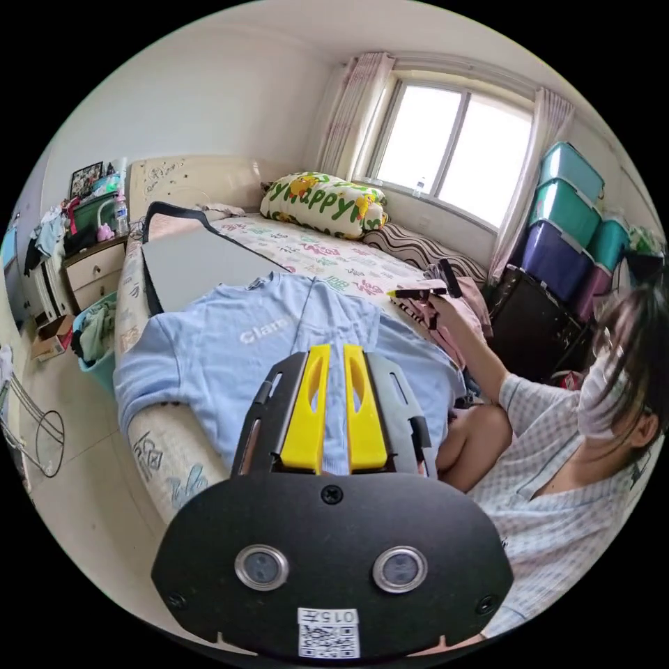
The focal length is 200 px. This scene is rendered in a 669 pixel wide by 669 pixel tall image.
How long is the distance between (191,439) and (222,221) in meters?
1.70

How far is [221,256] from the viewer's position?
29.22 inches

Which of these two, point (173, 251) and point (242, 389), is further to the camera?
point (173, 251)

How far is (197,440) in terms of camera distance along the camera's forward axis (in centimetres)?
23.7

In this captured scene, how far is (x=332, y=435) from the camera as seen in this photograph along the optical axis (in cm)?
28.1

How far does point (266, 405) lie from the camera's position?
79 millimetres

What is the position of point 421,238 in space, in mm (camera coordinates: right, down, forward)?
(731, -880, 1457)

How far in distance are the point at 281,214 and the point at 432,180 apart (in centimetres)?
156.6

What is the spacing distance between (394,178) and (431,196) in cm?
53.7

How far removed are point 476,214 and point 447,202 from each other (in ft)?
1.02

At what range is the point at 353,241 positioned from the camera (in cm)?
154.8

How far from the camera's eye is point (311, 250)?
40.33 inches

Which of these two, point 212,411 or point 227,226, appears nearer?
point 212,411

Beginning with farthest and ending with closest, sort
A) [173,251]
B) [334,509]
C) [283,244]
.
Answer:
1. [283,244]
2. [173,251]
3. [334,509]

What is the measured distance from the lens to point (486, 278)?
4.097 feet

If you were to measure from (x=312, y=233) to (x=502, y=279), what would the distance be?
4.934ft

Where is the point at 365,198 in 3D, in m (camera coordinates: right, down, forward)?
(0.231, -1.134, 1.301)

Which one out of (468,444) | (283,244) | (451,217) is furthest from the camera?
(451,217)

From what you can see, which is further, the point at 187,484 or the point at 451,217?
the point at 451,217

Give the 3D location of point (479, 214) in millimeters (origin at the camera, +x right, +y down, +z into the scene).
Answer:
(1372, -1216, 1334)

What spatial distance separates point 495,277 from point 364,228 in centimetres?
114.9

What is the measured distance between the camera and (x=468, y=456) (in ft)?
1.40

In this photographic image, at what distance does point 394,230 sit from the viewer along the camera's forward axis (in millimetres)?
1503
